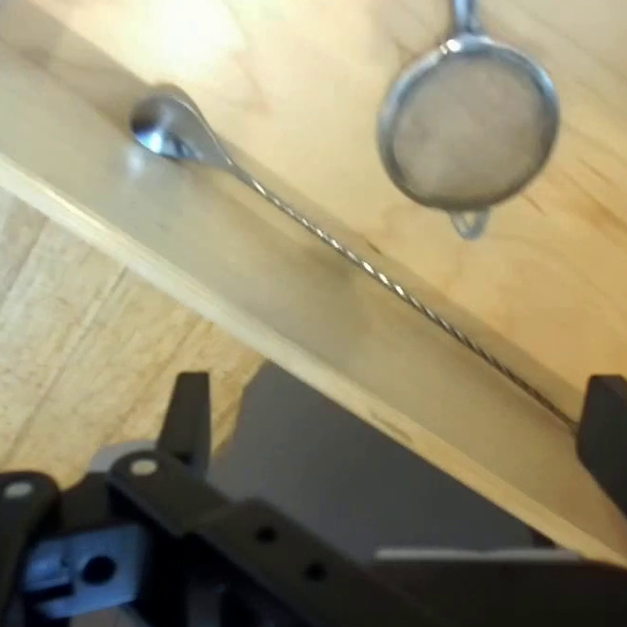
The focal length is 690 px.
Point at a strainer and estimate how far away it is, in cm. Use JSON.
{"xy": [470, 127], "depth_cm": 30.5}
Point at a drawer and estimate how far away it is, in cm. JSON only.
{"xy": [222, 306], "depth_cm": 26.7}
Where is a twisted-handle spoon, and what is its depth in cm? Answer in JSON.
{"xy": [353, 254], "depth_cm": 34.3}
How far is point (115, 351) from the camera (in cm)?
115.2
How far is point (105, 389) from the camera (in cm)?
119.8
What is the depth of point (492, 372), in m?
0.37
